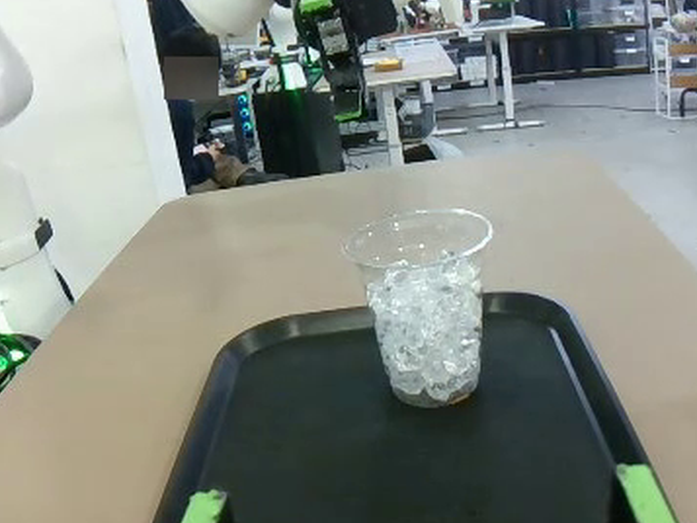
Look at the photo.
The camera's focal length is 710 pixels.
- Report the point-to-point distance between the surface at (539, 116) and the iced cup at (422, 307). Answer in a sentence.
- The surface at (539, 116) and the iced cup at (422, 307) are 490.0 centimetres apart.
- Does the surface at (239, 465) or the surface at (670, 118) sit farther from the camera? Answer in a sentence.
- Between the surface at (670, 118) and the surface at (239, 465), the one that lies farther from the camera is the surface at (670, 118).
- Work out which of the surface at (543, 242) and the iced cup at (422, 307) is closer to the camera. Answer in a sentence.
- Of the surface at (543, 242) and the iced cup at (422, 307), the shallower in depth is the iced cup at (422, 307).
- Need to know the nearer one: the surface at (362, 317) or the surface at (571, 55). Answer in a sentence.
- Comparing how far the surface at (362, 317) and the surface at (571, 55) are from the camera, the nearer is the surface at (362, 317).
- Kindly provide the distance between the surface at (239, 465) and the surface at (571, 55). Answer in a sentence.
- The surface at (571, 55) lies at a distance from the surface at (239, 465) of about 593.4 centimetres.
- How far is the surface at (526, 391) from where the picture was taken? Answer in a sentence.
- The range from the camera to the surface at (526, 391) is 41.8 centimetres.
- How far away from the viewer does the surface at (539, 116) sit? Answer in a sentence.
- From the viewpoint of this photo, the surface at (539, 116) is 497.0 centimetres away.
